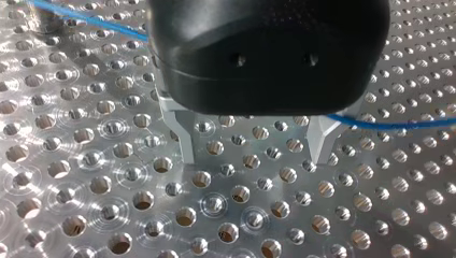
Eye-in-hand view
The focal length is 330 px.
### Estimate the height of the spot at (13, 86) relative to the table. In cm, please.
0.0 cm

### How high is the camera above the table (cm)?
14.0 cm

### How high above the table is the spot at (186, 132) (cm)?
2.9 cm

